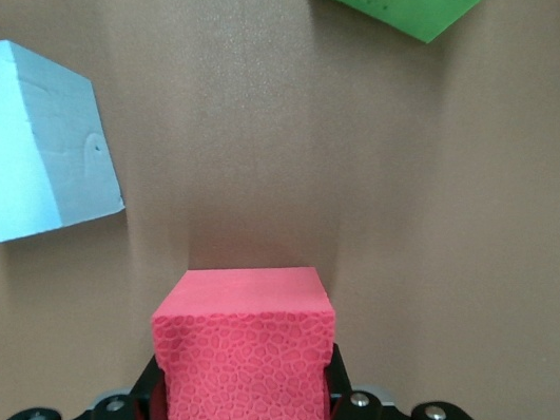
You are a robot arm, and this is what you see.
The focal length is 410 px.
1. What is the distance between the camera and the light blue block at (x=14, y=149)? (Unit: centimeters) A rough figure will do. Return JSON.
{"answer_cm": 12}
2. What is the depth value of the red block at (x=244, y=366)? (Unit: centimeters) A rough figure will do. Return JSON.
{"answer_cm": 13}
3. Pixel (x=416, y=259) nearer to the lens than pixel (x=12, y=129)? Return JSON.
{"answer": false}
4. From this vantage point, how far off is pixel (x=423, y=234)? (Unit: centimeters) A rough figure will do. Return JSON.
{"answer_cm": 19}
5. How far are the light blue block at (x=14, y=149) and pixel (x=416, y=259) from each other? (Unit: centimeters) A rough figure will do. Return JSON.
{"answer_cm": 17}
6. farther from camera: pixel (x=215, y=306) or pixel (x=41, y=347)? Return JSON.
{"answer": "pixel (x=41, y=347)"}
